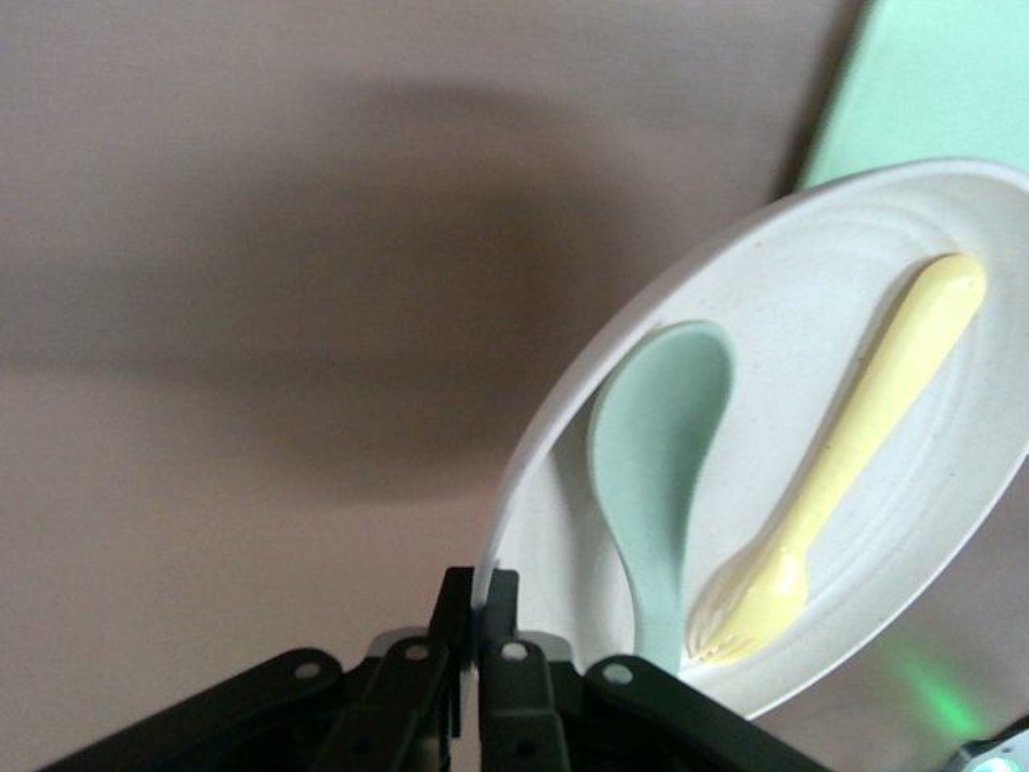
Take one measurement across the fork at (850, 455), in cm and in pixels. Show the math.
Actual size: about 14.0 cm
Edge pixels: (711, 662), (980, 265)
Size in the image = sqrt((980 - 711)^2 + (662 - 265)^2) = 480 px
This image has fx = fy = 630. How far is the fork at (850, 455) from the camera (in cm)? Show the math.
Depth = focal length * actual size / size in the image = 630 * 14.0 / 480 = 18.4 cm
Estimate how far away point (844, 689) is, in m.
0.568
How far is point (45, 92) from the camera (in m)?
0.207
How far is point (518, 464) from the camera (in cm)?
12.5
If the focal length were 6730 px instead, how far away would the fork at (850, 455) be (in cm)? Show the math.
Depth = focal length * actual size / size in the image = 6730 * 14.0 / 480 = 196.3 cm
